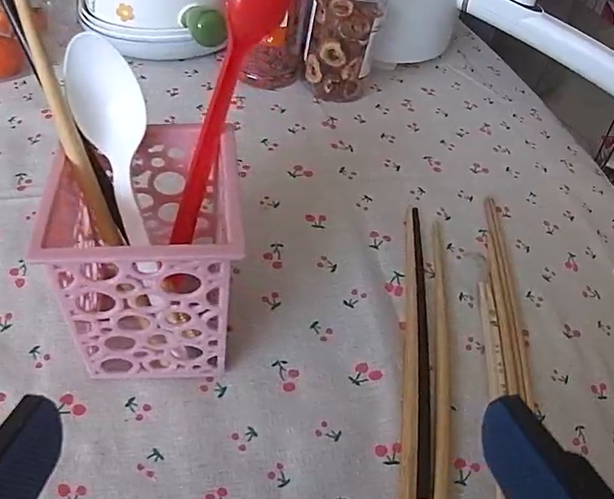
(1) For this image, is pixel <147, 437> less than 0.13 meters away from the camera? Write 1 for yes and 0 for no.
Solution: 0
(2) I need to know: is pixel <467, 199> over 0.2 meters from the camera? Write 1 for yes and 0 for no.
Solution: 1
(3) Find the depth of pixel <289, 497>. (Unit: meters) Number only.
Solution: 0.205
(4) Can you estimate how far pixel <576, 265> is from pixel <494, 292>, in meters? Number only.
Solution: 0.090
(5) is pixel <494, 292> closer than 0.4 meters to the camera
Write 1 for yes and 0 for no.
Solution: 1
